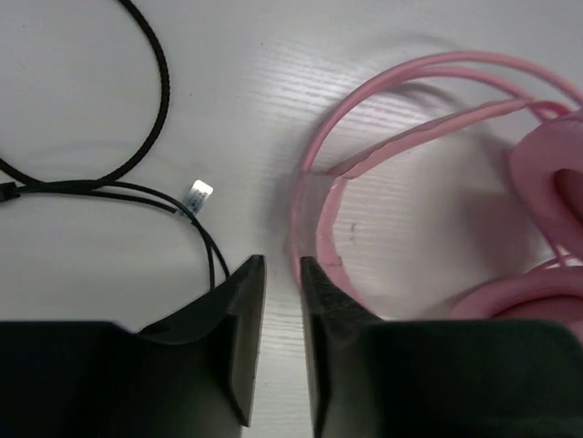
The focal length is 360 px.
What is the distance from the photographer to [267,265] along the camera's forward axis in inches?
8.57

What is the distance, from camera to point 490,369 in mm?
31

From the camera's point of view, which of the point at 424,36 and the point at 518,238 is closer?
the point at 424,36

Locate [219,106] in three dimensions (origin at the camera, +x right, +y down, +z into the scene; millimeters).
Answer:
(-42, -66, 200)

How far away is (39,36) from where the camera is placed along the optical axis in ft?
0.580

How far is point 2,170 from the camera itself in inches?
7.07

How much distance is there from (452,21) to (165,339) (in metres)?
0.248

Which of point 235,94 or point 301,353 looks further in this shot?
point 301,353

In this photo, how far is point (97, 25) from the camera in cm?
18.1

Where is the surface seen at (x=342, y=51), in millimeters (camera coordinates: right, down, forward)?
(28, -102, 210)

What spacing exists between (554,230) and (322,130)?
15.8cm

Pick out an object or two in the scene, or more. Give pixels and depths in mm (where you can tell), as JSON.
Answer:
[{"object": "black cable", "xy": [164, 88]}, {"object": "small white tag", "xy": [200, 191], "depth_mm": 203}]

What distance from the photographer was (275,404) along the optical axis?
0.231 m

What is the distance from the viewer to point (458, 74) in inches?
8.92

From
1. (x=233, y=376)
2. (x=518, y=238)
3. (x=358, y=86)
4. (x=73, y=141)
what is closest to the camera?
(x=233, y=376)

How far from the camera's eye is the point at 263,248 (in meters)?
0.216

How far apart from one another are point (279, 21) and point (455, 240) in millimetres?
178
